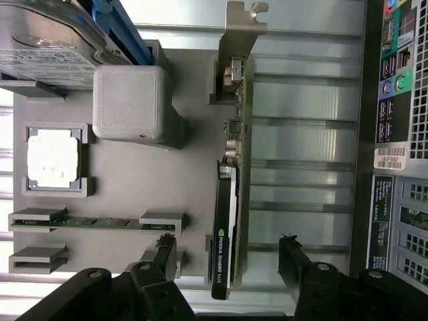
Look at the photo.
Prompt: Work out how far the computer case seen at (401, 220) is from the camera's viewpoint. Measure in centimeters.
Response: 21.9 centimeters

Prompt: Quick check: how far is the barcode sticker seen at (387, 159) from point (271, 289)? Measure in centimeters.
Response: 15.6 centimeters

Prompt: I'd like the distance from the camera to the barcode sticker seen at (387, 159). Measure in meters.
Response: 0.211 meters

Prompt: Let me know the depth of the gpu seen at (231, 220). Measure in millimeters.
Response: 166 millimeters

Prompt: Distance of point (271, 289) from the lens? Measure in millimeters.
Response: 250 millimeters

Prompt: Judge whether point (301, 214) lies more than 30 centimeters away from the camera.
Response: no

